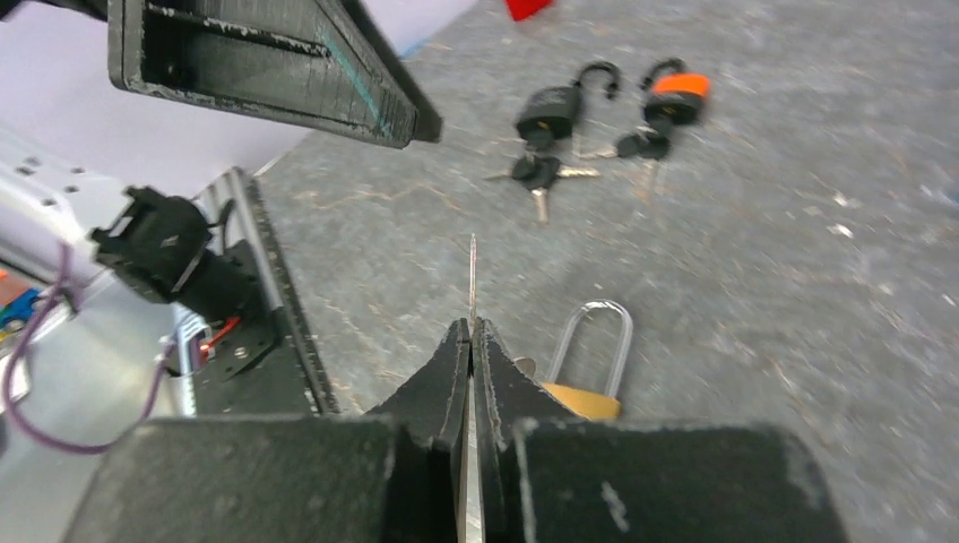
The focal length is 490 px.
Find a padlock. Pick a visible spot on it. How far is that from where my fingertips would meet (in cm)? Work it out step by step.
Where the fingertips would meet: pixel (473, 329), depth ≈ 14.9 cm
Padlock: pixel (584, 398), depth ≈ 29.8 cm
Forward = object depth - fingertip depth = 29.8 - 14.9 = 14.9 cm
Right of the fingertips ≈ 6.6 cm
Down from the fingertips ≈ 5.9 cm
Total distance = sqrt(forward^2 + right^2 + down^2) = sqrt(14.9^2 + 6.6^2 + 5.9^2) = 17.3 cm
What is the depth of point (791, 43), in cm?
41.0
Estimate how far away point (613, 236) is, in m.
0.376
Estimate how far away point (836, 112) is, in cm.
35.3
